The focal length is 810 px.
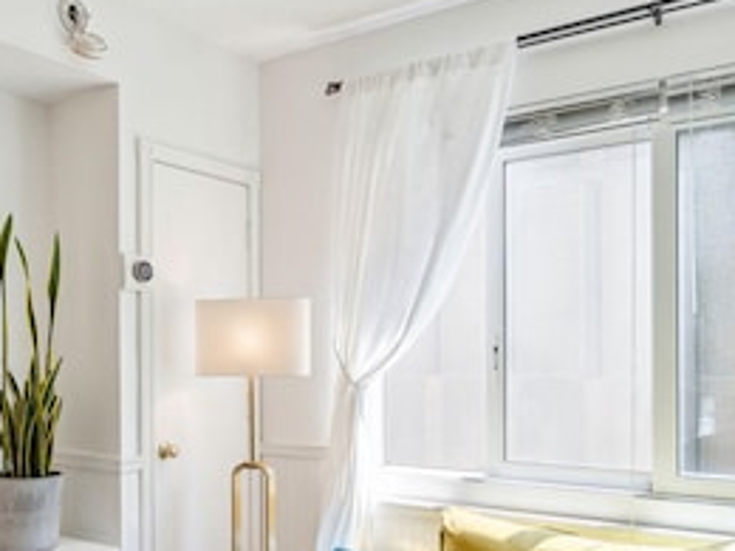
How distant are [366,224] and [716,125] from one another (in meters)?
1.25

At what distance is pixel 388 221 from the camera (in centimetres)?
337

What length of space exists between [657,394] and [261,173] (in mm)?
1928

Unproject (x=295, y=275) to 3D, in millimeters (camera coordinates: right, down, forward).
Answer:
(-340, 11, 3676)

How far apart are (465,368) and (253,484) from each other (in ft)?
3.59

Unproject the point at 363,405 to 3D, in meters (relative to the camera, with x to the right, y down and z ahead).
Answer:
(-0.03, 0.54, 3.32)

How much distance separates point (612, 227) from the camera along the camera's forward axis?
3163 mm

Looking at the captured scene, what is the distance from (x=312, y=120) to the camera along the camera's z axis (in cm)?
373

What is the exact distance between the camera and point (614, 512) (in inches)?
116

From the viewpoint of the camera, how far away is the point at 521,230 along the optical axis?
3.34 m

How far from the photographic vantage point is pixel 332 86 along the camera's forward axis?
3.59 metres

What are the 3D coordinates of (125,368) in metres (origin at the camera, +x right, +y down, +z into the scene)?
(-0.93, 0.36, 3.01)

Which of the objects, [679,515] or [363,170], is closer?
[679,515]

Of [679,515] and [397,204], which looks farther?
[397,204]

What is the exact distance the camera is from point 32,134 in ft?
10.5

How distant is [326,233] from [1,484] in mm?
1737

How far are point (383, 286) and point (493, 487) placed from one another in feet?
2.93

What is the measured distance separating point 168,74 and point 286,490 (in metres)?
1.84

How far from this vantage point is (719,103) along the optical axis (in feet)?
9.88

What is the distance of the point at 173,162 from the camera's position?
10.9ft
